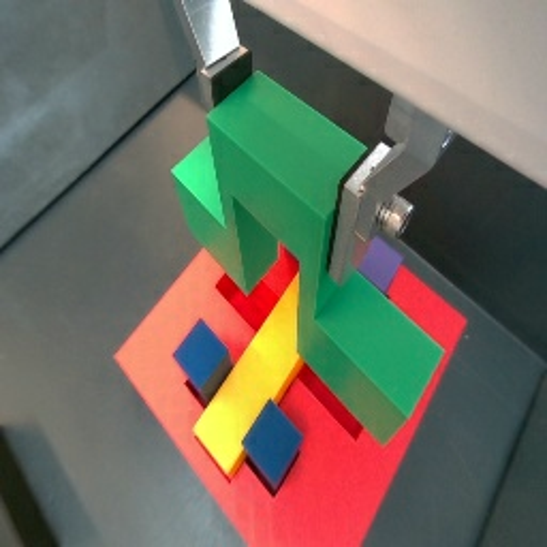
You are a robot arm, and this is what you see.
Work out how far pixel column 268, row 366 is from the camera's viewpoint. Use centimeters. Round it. About 27 centimeters.
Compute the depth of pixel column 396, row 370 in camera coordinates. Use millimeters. About 146 millimeters.
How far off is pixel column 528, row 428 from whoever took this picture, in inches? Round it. About 12 inches.
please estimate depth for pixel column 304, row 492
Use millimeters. About 258 millimeters.
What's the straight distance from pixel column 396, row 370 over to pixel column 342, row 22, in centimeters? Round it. About 11 centimeters.
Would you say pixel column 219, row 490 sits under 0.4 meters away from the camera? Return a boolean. True
